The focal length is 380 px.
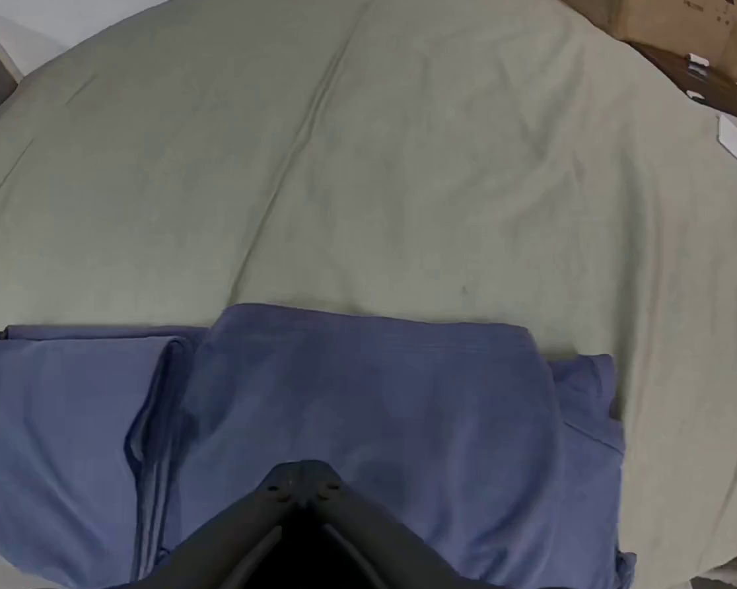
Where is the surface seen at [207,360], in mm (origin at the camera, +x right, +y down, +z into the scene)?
(-80, 33, 174)

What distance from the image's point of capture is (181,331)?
205mm

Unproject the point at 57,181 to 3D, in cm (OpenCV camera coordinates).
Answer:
(-34.9, -13.9, 31.5)

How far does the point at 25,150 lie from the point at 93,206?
32.4 centimetres

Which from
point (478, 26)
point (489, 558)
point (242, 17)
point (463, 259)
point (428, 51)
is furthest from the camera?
point (242, 17)

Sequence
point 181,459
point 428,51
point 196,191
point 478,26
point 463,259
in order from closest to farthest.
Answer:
point 181,459 < point 463,259 < point 196,191 < point 428,51 < point 478,26

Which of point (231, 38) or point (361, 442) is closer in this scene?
point (361, 442)

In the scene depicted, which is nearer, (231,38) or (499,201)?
(499,201)

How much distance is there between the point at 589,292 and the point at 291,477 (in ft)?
0.653

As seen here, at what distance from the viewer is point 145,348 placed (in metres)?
0.178

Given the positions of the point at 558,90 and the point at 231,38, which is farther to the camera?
the point at 231,38

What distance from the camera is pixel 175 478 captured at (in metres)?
0.148

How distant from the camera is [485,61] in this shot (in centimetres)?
34.3

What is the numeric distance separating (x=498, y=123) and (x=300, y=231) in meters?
0.191

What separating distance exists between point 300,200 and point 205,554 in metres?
0.229

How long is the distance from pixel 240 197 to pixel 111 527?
0.761 ft

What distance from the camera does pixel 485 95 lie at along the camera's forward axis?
0.307m

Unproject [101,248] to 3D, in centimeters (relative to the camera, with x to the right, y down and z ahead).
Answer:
(-21.5, -4.1, 25.0)

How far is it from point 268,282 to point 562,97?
325 mm

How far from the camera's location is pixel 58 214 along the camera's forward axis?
283 millimetres

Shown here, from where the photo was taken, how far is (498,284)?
0.693 feet

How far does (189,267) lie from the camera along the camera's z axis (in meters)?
0.231

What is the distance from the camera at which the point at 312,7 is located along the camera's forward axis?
47.0 centimetres
